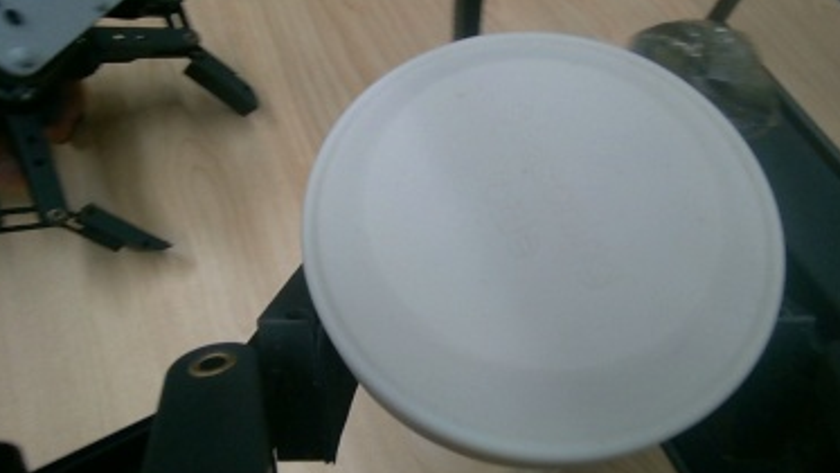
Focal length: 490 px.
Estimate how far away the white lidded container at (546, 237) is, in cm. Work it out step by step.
Real size ≈ 7.2 cm
Edges: (305, 250), (782, 250)
Apparent size = 782 − 305 = 477 px
Depth = focal length × real size / apparent size = 490 × 7.2 / 477 = 7.4 cm
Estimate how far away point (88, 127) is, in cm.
30.2
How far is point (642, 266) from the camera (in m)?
0.07
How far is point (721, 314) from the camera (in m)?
0.07
